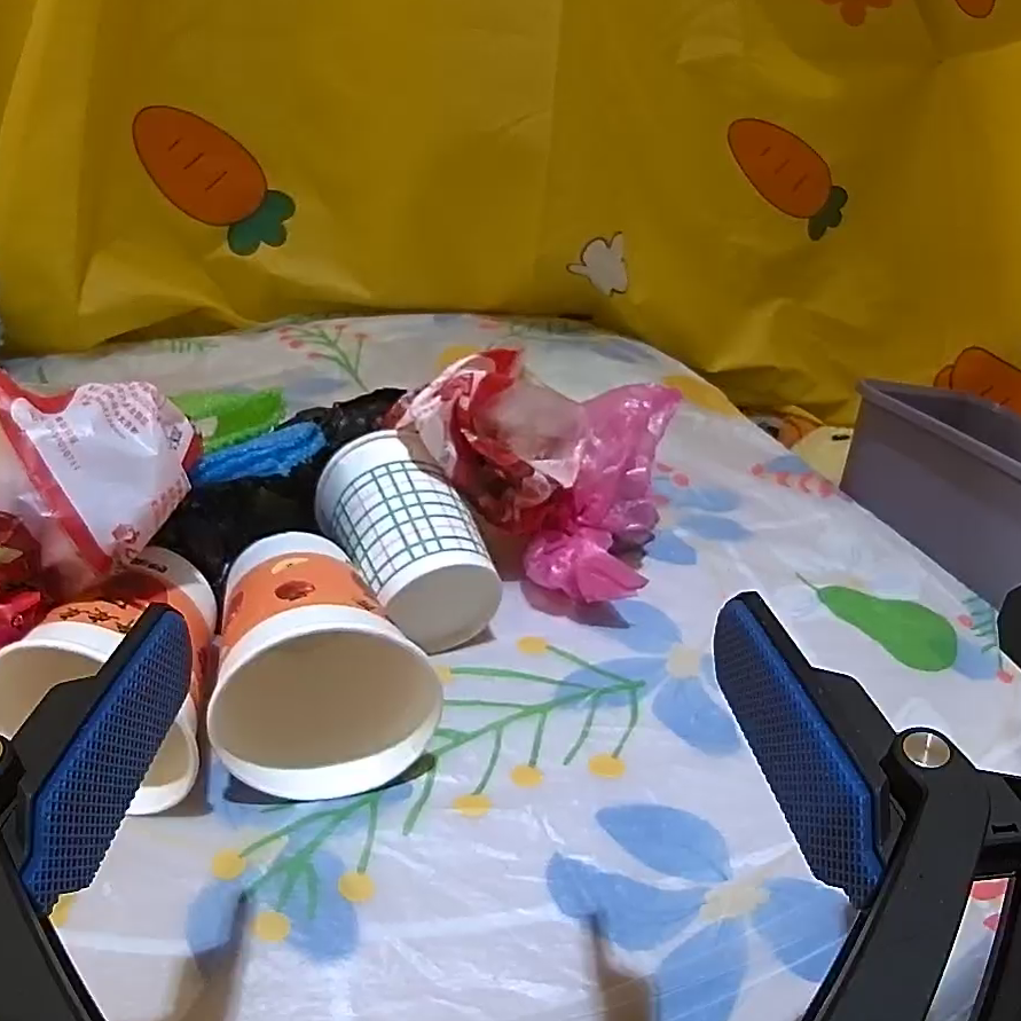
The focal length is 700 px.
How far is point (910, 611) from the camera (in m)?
0.30
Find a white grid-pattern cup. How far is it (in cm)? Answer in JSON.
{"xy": [389, 507], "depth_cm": 27.1}
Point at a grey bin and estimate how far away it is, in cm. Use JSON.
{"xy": [1006, 502], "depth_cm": 29.5}
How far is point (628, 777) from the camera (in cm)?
21.7
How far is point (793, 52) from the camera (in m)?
0.56
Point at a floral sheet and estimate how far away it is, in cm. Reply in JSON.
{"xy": [407, 1004], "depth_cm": 13.7}
